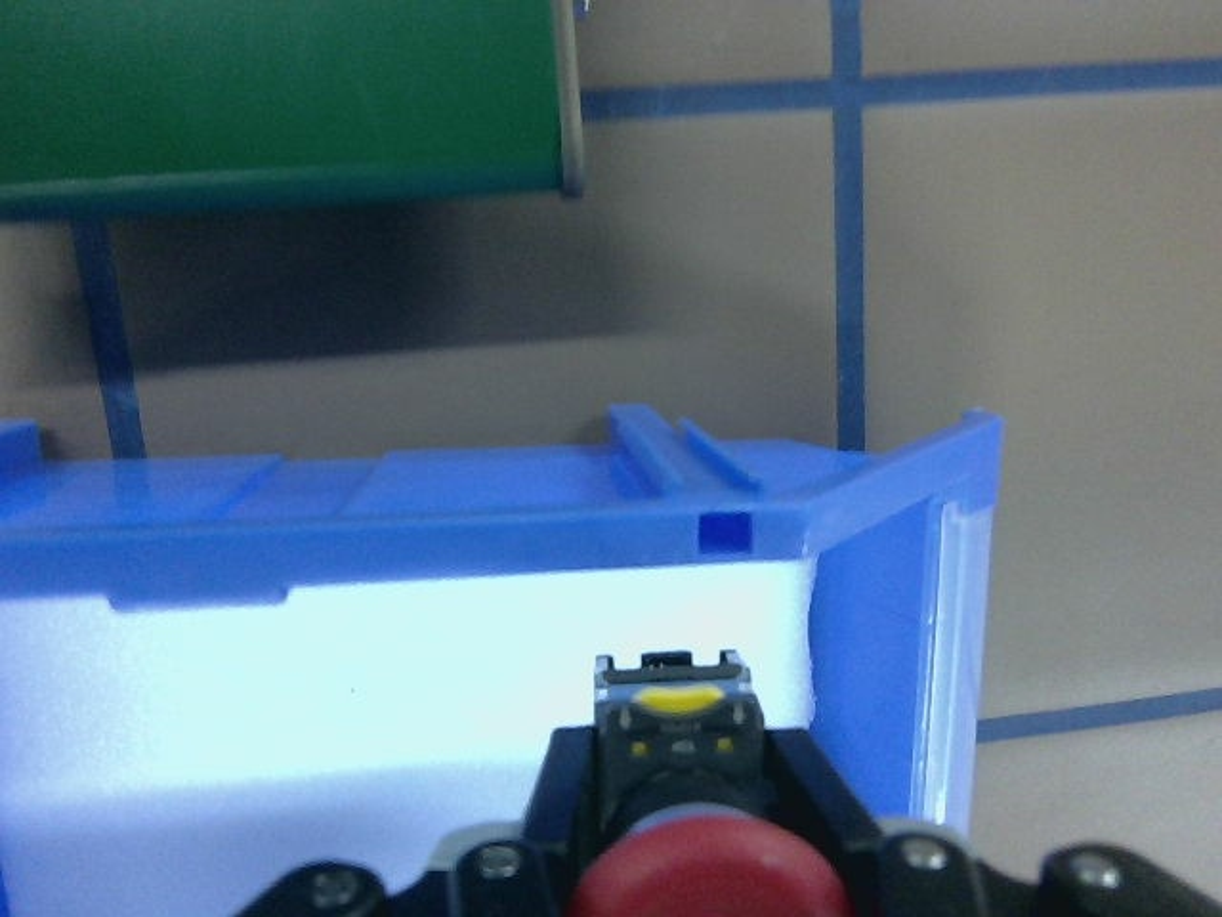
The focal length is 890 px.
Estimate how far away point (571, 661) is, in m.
0.29
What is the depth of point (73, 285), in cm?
27.0
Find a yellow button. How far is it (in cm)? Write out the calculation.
Position in the image: (663, 698)
Edges: (634, 702), (722, 698)
Size in pixels = sqrt((722 - 634)**2 + (702 - 698)**2) = 88 px
True size ~ 1.6 cm
Depth = focal length * true size / size in pixels = 890 * 1.6 / 88 = 16.2 cm
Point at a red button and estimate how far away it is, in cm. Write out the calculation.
Position in the image: (707, 864)
Edges: (590, 866), (829, 866)
Size in pixels = 829 - 590 = 239 px
True size ~ 3.2 cm
Depth = focal length * true size / size in pixels = 890 * 3.2 / 239 = 11.9 cm
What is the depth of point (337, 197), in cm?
21.3
